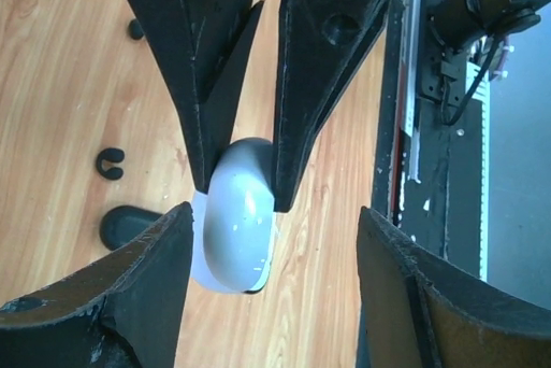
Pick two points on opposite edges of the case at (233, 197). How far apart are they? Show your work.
Real size ≈ 5.0 cm
Edge pixels: (232, 293), (234, 141)
Size in the image = √((234 − 232)² + (293 − 141)²) = 152 px
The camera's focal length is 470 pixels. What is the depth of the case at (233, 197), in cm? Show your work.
Distance from the camera = focal length × real size / size in the image = 470 × 5.0 / 152 = 15.5 cm
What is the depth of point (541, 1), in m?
0.451
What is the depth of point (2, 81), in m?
0.367
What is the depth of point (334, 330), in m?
0.444
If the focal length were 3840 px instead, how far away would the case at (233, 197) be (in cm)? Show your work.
Distance from the camera = focal length × real size / size in the image = 3840 × 5.0 / 152 = 126.3 cm
